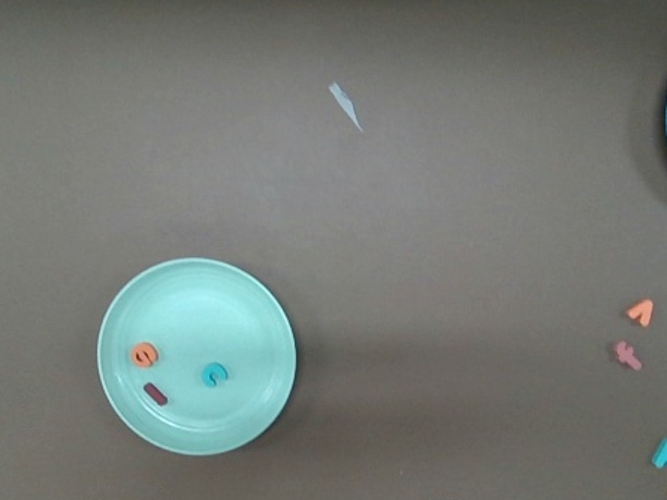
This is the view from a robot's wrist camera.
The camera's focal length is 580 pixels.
Query: Point to a green plate, then give the depth in metres. (Use "absent" if it's out of view.)
Result: <220, 300>, 0.578 meters
Query: Distance from pixel <284, 322> to pixel <51, 205>, in metres? Number only.
Result: 0.267
